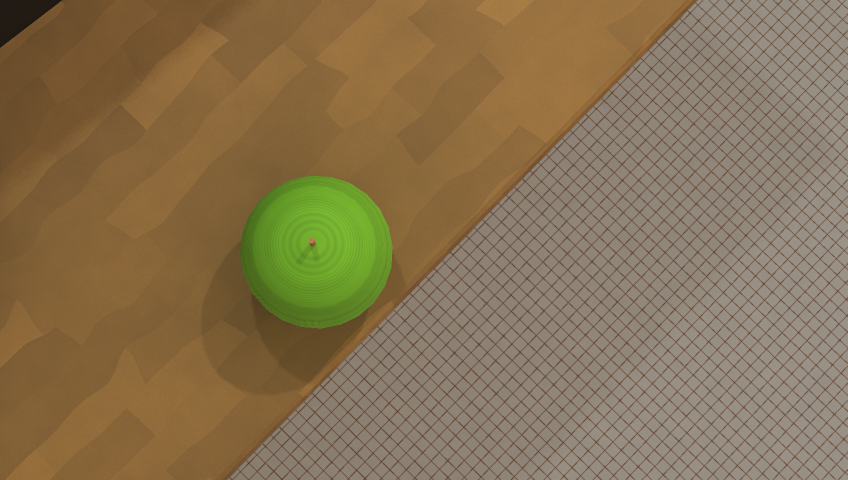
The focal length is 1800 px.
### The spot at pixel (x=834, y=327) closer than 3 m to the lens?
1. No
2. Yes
2. Yes

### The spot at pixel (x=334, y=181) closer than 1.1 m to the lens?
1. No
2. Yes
2. Yes

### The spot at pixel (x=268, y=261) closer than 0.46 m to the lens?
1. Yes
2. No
2. No

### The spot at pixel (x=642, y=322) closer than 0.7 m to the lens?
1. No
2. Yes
1. No

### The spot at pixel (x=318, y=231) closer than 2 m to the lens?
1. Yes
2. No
1. Yes

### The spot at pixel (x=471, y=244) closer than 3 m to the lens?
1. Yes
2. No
1. Yes

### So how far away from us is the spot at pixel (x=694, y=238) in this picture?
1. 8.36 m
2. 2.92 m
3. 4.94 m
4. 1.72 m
4. 1.72 m

